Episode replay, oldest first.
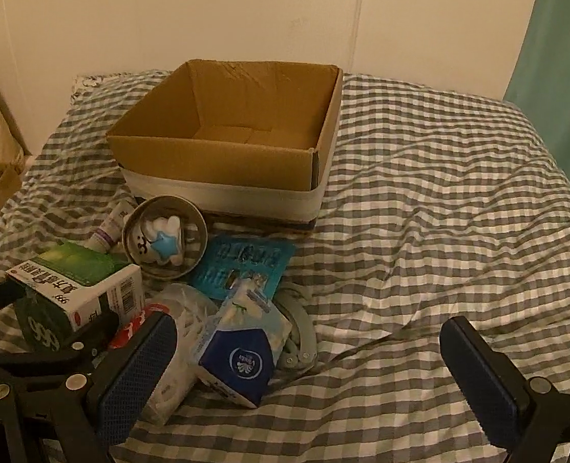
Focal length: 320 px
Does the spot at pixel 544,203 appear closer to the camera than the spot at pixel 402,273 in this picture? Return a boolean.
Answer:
false
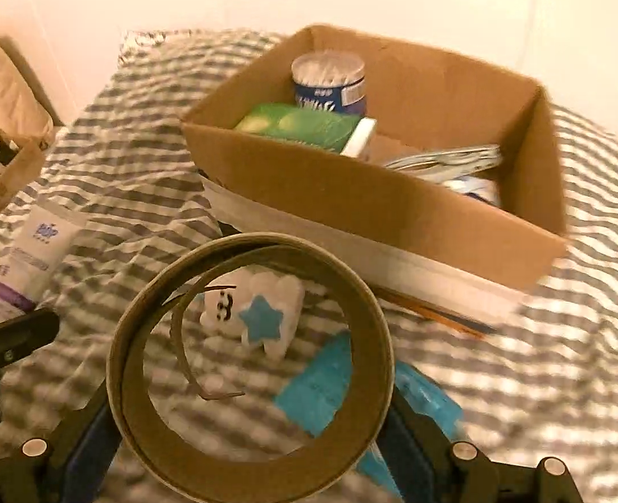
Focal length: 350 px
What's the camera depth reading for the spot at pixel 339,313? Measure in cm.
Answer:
22
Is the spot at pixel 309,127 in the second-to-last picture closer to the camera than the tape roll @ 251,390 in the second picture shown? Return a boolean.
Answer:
false
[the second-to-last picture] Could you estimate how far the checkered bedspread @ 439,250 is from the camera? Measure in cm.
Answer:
29
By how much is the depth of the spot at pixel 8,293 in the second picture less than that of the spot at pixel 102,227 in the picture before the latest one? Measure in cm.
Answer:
19
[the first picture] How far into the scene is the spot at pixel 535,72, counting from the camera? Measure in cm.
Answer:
43
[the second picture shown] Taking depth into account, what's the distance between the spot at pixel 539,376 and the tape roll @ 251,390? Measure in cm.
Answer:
19
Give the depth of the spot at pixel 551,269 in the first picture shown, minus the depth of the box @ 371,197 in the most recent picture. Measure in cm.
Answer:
9
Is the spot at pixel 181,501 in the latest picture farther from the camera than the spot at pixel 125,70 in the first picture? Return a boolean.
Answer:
false
